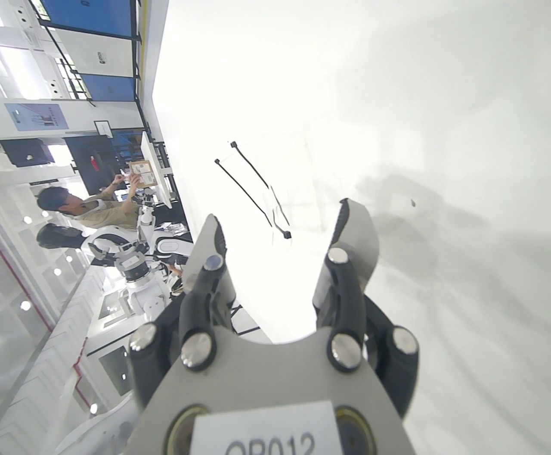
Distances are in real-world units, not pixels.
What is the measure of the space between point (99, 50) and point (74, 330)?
5.828m

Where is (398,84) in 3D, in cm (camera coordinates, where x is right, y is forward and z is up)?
(5.8, 9.4, 6.4)

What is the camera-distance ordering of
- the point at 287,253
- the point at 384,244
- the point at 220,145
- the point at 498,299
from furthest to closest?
1. the point at 220,145
2. the point at 287,253
3. the point at 384,244
4. the point at 498,299

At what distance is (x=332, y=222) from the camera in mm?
154

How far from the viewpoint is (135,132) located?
13.603ft

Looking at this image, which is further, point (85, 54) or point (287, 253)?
point (85, 54)

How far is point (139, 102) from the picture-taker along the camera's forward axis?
4196 mm

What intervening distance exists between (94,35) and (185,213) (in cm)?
360.4

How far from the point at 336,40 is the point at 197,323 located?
159 mm

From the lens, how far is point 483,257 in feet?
0.280

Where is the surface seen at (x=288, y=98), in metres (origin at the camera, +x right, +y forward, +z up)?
(0.008, 0.156, 0.096)

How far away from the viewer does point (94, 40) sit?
2.562 m

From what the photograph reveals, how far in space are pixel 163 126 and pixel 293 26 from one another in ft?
1.998

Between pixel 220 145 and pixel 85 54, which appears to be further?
pixel 85 54

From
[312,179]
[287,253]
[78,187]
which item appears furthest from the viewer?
[78,187]

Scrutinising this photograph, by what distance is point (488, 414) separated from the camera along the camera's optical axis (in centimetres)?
9.9

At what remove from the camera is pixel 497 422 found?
96mm

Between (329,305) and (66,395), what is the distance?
7.045 meters

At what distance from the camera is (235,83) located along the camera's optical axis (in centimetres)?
21.1

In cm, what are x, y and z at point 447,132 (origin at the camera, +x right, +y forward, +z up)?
(7.3, 8.4, 3.6)

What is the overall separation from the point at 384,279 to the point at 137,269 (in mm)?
655

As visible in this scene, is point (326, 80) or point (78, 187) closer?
point (326, 80)

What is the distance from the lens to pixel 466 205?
0.085m
